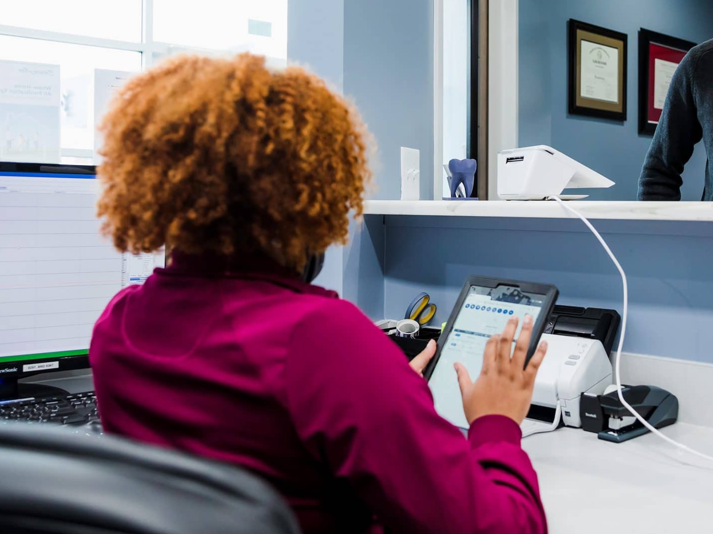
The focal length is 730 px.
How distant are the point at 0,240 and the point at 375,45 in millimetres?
883

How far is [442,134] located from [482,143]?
957 mm

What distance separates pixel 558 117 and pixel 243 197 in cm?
310

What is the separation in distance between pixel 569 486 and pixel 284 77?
629mm

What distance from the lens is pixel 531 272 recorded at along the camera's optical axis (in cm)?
145

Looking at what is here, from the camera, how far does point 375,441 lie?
61cm

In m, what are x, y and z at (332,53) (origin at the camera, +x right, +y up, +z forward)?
(-0.05, 0.46, 1.55)

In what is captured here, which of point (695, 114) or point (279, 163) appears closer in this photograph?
point (279, 163)

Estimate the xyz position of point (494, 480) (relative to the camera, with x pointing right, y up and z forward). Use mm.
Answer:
(140, -213, 735)

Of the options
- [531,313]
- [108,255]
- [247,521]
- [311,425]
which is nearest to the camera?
[247,521]

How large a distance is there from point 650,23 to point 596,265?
3.30m

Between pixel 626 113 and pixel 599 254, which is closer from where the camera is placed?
pixel 599 254

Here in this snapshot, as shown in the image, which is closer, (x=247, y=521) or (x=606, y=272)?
(x=247, y=521)

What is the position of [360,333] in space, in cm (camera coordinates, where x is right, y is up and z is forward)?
(0, -6, 63)

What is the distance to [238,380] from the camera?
630 mm

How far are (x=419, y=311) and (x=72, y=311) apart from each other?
686 millimetres

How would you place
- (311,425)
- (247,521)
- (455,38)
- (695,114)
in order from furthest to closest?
(455,38) > (695,114) > (311,425) > (247,521)

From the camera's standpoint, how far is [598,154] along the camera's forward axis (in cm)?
376

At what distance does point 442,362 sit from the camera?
1214 millimetres

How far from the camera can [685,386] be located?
47.9 inches

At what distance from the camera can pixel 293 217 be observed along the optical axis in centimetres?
70

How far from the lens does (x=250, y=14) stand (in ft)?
19.0

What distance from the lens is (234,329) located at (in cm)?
65
